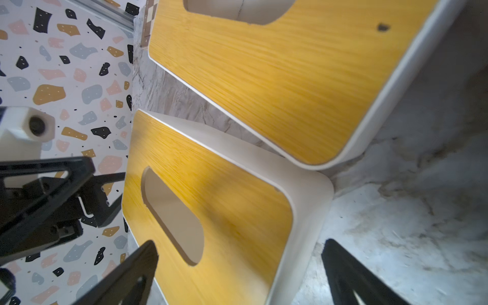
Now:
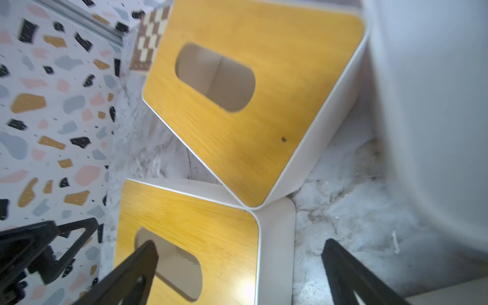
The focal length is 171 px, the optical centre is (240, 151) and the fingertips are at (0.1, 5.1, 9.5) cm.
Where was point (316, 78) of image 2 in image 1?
out of view
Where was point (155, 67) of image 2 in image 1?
[160, 10]
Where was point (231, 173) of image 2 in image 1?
[274, 117]
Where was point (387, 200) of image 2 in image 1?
out of view
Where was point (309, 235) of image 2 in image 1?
[381, 217]
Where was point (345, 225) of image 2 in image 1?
[449, 200]
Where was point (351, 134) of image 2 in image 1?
[457, 59]
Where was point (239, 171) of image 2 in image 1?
[288, 111]
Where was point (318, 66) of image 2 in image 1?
out of view
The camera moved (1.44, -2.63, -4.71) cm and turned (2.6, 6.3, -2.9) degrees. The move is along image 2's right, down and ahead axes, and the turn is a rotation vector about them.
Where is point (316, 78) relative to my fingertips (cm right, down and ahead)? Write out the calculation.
Match in image 1: out of view, so can't triangulate
Depth by eye ~ 10.2 cm
Right of the camera ~ 4.5 cm
Down from the camera ~ -4.1 cm
From the fingertips = (right, down, depth) - fingertips = (4.5, -4.1, 10.2) - (0.1, 5.1, 9.5) = (4.4, -9.2, 0.7) cm
If I closed now, would that point be between the fingertips? no
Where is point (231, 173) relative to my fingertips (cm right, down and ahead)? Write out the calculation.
Match in image 1: (274, 117)
Lens distortion: small
Without the rotation = (274, 117) rotated by (-2.6, -6.3, 2.9) degrees = (256, 127)
Disparity in y = 127 - 173 = -46 px
Pixels from centre = 127 - 151 = -24 px
Depth = (focal length * move down - pixels from centre * move ahead) / disparity = (171 * (-2.63) - (-24) * (-4.71)) / (-46) = (-449.73 - 113.04) / (-46) = -562.77 / (-46) = 12.2 cm
Right of the camera = (x - centre x) * depth / focal length = (231 - 240) * 12.2 / 171 = -0.6 cm
Down from the camera = (y - centre y) * depth / focal length = (173 - 151) * 12.2 / 171 = 1.6 cm
From the fingertips = (right, down, depth) - fingertips = (-0.6, 1.6, 12.2) - (0.1, 5.1, 9.5) = (-0.7, -3.5, 2.7) cm
If I closed now, would that point be between the fingertips? no
